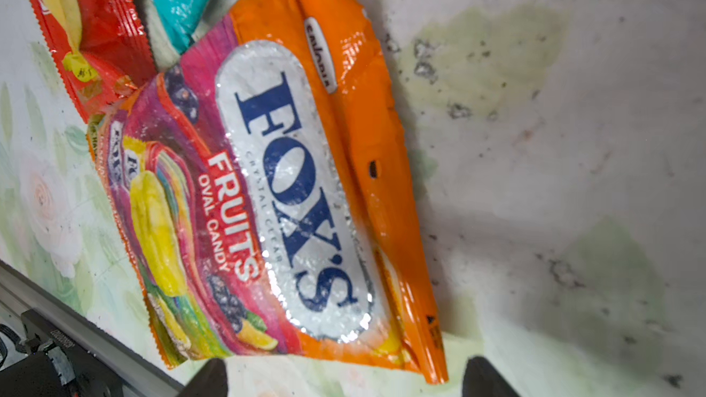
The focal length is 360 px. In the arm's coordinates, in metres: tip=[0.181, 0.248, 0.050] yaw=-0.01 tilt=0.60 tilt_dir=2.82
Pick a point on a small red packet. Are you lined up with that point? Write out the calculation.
Small red packet: pixel (86, 16)
Spot straight below the gripper: (385, 325)
Offset right in the picture ≈ -0.151 m
Offset up in the picture ≈ 0.090 m
Picture right, in the arm's axes = (cos(yaw), sin(yaw)) = (cos(-0.01), sin(-0.01)) = (1.000, -0.010)
Picture up, in the arm's axes = (-sin(yaw), cos(yaw)) = (0.010, 1.000)
Move = offset right × picture right + offset up × picture up = -0.151 × (1.000, -0.010) + 0.090 × (0.010, 1.000) = (-0.150, 0.092) m
Goal = tip + move = (0.181, 0.248) + (-0.150, 0.092) = (0.031, 0.340) m
Length of the move = √((-0.150)² + 0.092²) = 0.176 m
Lined up (within 0.02 m)? 0.176 ≥ 0.02, so no
